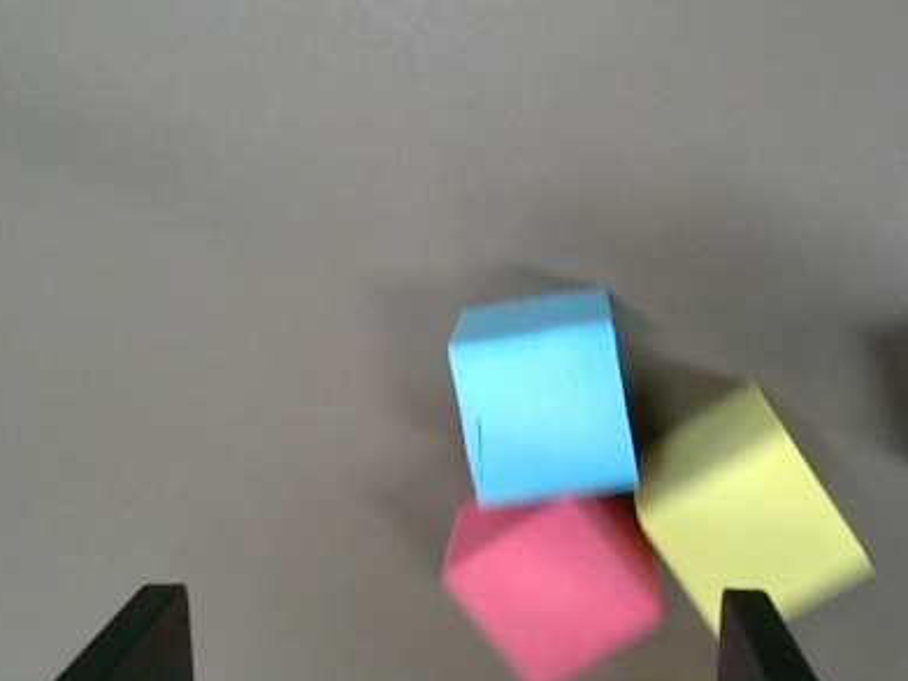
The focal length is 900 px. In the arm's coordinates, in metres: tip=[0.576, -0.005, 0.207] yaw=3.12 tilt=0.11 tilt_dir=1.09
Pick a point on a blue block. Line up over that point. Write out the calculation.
Blue block: pixel (537, 375)
Going straight down, the gripper lands at: (503, 398)
Gap right in the picture ≈ 0.012 m
Gap up in the picture ≈ 0.008 m
Picture right, in the arm's axes = (cos(yaw), sin(yaw)) = (cos(3.12), sin(3.12)) = (-1.000, 0.022)
Picture up, in the arm's axes = (-sin(yaw), cos(yaw)) = (-0.022, -1.000)
Move = gap right × picture right + gap up × picture up = 0.012 × (-1.000, 0.022) + 0.008 × (-0.022, -1.000) = (-0.012, -0.008) m
New position = tip + move = (0.576, -0.005) + (-0.012, -0.008) = (0.564, -0.013) m
Length of the move = √((-0.012)² + (-0.008)²) = 0.014 m
Lined up to begin with (within 0.02 m)? 0.014 < 0.02, so yes
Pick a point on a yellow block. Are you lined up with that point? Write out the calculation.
Yellow block: pixel (739, 514)
Going straight down, the gripper lands at: (503, 398)
Gap right in the picture ≈ 0.084 m
Gap up in the picture ≈ -0.045 m
Picture right, in the arm's axes = (cos(yaw), sin(yaw)) = (cos(3.12), sin(3.12)) = (-1.000, 0.022)
Picture up, in the arm's axes = (-sin(yaw), cos(yaw)) = (-0.022, -1.000)
Move = gap right × picture right + gap up × picture up = 0.084 × (-1.000, 0.022) + (-0.045) × (-0.022, -1.000) = (-0.083, 0.047) m
New position = tip + move = (0.576, -0.005) + (-0.083, 0.047) = (0.493, 0.042) m
Length of the move = √((-0.083)² + 0.047²) = 0.095 m
Lined up (within 0.02 m)? 0.095 ≥ 0.02, so no
